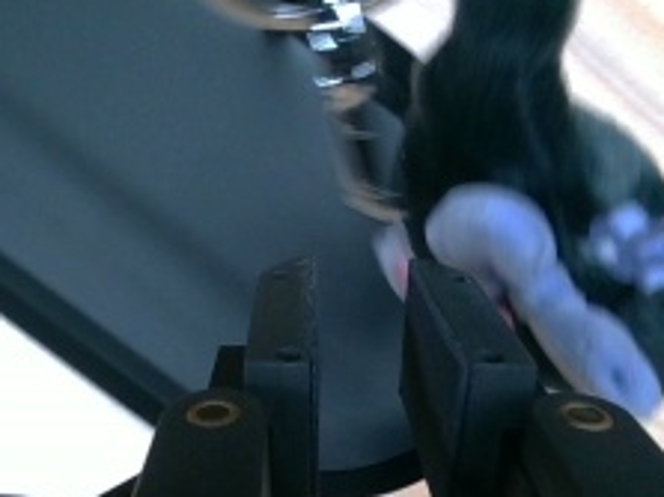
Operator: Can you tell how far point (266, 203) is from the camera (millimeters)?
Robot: It's 246 mm away.
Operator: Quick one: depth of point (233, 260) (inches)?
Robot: I'd say 9.6 in.
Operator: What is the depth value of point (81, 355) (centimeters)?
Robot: 23.9 cm, roughly.
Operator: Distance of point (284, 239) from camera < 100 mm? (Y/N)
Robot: N
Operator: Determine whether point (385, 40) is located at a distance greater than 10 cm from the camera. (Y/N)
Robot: Y
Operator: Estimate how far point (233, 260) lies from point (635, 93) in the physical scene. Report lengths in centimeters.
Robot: Approximately 17.1 cm.
